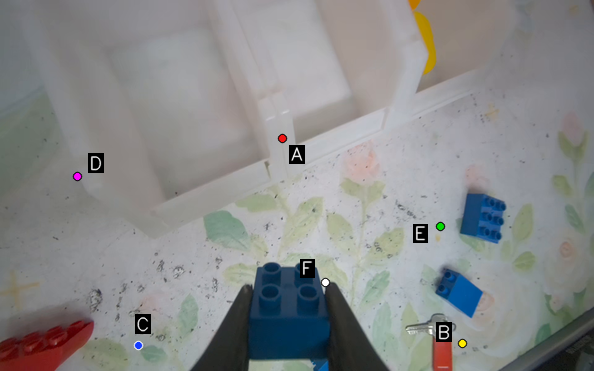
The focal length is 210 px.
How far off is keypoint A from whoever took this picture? Around 155mm.
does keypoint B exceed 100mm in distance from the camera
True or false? True.
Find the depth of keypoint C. Around 187mm.
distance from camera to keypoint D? Around 186mm.
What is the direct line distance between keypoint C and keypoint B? Around 347mm.
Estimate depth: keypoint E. Around 250mm.
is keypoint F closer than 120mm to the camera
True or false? False.
